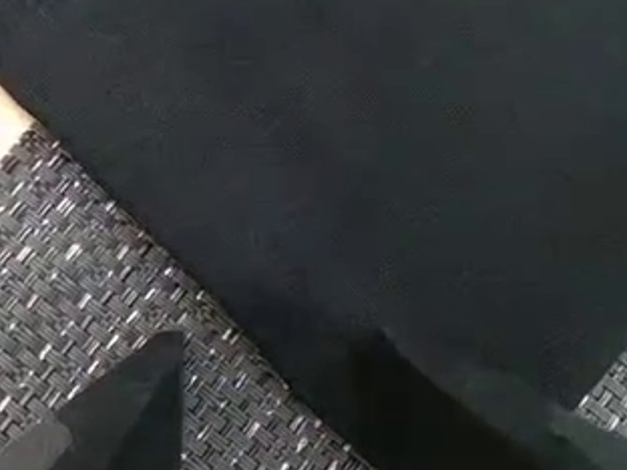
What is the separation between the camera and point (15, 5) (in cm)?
10.7

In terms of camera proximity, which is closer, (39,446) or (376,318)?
(39,446)

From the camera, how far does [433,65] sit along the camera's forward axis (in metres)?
0.120

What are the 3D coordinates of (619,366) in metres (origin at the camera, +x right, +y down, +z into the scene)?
(0.055, 0.024, 0.127)

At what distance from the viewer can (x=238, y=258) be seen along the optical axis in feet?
0.364

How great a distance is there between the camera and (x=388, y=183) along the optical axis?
0.383ft

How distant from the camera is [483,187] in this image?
0.395 feet

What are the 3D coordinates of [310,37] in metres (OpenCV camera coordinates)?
(-0.001, -0.035, 0.117)

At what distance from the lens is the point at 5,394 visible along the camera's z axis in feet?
0.336

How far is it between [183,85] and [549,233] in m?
0.070

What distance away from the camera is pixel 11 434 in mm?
102

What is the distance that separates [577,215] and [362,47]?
0.160ft

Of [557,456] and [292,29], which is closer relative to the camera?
[557,456]

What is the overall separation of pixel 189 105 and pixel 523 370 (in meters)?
0.074

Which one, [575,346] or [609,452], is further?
[575,346]

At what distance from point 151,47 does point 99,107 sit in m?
0.014

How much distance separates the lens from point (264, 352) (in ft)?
0.364

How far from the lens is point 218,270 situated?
110mm

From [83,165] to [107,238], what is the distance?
13 millimetres

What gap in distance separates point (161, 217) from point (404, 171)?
43 millimetres

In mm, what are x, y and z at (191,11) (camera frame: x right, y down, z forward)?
(-22, -39, 113)
